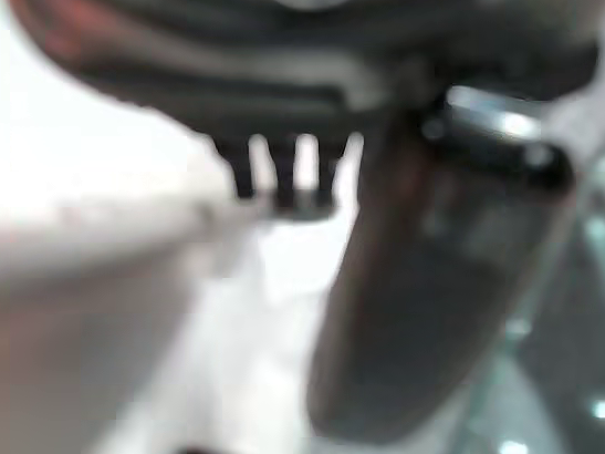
Prompt: How far apart are the spot at pixel (92, 291) and the spot at pixel (433, 334) in real space, point to point in inches?
Response: about 5.7 in

Prompt: How far is the spot at pixel (205, 334) from where the picture was taken in inches?
Response: about 6.1 in

Prompt: Which of the spot at pixel (92, 291) or the spot at pixel (299, 333) is the shorter distance from the camera?
Response: the spot at pixel (92, 291)

Prompt: Let me know the depth of the spot at pixel (433, 334). Report lengths in inches.
Response: about 2.1 in

Prompt: Of the spot at pixel (33, 259) and the spot at pixel (392, 16), which one is farther from the camera?
Response: the spot at pixel (33, 259)

